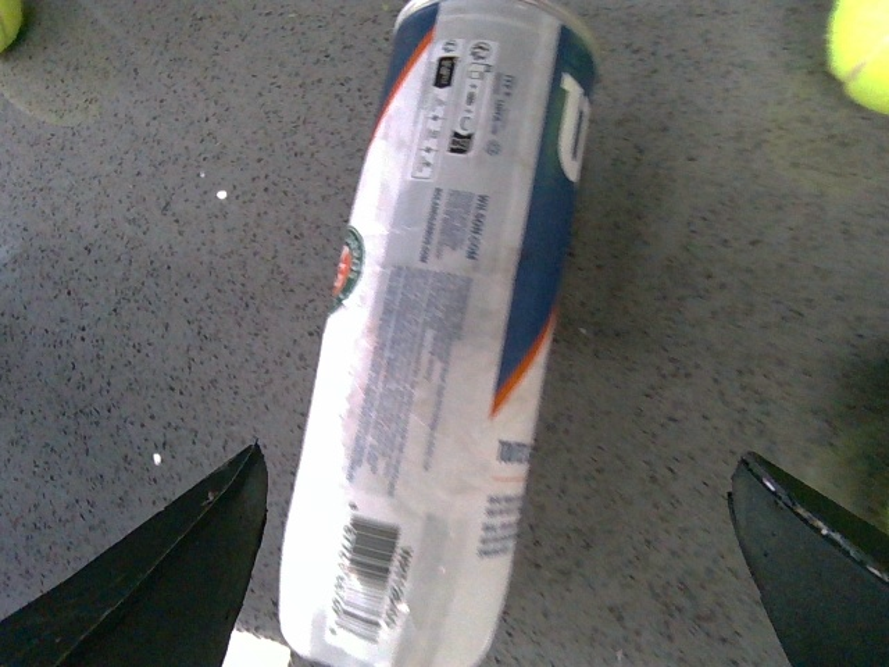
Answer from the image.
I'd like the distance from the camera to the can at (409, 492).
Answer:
About 14.5 centimetres.
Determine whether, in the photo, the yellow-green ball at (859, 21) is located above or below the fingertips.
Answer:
The yellow-green ball at (859, 21) appears above the fingertips in the photo.
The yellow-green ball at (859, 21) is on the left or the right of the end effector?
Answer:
Right, judging by the image.
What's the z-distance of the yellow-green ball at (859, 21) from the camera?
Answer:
17.6 centimetres, roughly.
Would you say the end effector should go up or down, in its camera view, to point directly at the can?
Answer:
I'd say down.
